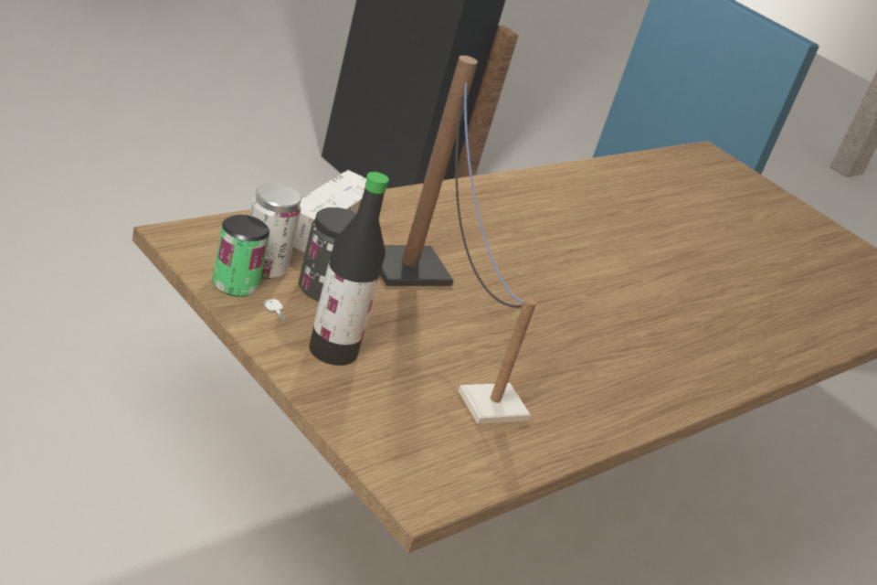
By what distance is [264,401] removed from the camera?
255.5 cm

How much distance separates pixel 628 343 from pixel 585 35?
142.58 inches

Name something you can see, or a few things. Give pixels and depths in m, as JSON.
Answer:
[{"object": "jar", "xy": [280, 223], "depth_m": 1.802}, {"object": "can", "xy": [240, 255], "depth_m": 1.753}]

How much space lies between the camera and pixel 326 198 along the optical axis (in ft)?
6.531

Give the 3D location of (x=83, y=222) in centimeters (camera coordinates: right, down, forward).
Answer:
(-91.5, -18.0, 296.8)

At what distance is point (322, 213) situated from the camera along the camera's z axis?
1810mm

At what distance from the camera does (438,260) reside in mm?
2022

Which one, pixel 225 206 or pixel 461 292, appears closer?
pixel 461 292

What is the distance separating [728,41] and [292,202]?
1545mm

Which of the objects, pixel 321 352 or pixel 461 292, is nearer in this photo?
pixel 321 352

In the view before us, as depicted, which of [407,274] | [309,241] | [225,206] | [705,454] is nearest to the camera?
[309,241]

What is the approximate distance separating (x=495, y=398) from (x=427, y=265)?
14.46 inches

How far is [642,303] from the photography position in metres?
2.110

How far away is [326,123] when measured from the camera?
3835 mm

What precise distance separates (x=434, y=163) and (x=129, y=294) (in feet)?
3.825

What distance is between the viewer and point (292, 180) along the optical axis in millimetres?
3445

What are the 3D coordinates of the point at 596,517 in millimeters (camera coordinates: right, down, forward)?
(344, 492, 2515)

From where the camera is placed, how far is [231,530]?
7.252 ft
